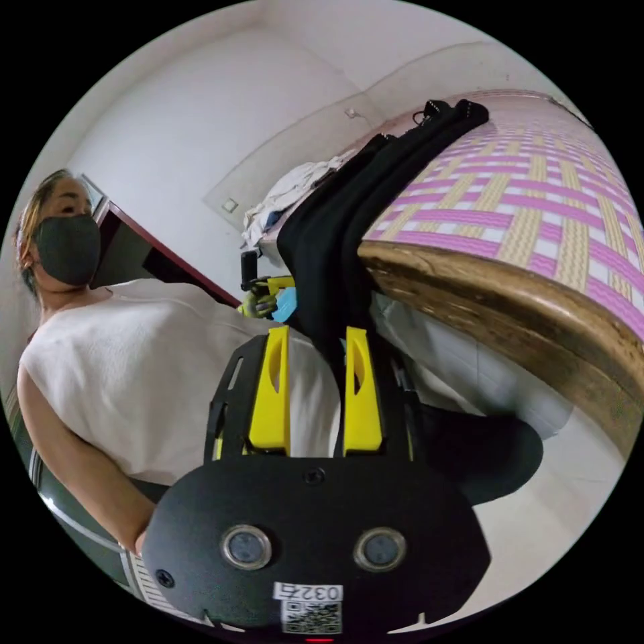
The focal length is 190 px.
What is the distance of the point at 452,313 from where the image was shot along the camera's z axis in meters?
0.108

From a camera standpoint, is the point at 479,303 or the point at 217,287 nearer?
the point at 479,303

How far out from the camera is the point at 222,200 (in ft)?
3.640

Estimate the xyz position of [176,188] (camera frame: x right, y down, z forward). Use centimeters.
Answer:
(-106.2, -104.0, 92.0)

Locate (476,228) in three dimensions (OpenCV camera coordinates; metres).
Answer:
(0.080, -0.051, 0.068)

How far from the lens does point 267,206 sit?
2.924 feet

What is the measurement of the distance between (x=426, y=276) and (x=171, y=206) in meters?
1.703

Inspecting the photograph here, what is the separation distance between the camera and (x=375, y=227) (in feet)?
0.456

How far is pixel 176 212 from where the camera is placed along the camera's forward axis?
1008mm

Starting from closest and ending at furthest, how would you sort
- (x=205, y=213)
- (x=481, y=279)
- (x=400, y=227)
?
(x=481, y=279)
(x=400, y=227)
(x=205, y=213)

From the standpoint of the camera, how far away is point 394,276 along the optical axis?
13.4 cm

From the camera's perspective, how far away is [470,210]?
74 millimetres

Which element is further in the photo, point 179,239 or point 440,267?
point 179,239

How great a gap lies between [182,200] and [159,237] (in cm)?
32.5

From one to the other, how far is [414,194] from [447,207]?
50 mm

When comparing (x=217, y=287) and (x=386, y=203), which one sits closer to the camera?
(x=386, y=203)

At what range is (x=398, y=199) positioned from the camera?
13.7 centimetres

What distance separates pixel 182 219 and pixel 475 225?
1.665 meters

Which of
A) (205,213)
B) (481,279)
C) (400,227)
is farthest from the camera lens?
(205,213)

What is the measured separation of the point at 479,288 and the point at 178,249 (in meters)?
1.691

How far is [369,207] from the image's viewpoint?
14.8 cm

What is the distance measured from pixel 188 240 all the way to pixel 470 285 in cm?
164.9

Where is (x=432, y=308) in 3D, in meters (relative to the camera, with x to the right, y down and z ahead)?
(0.084, -0.015, 0.126)
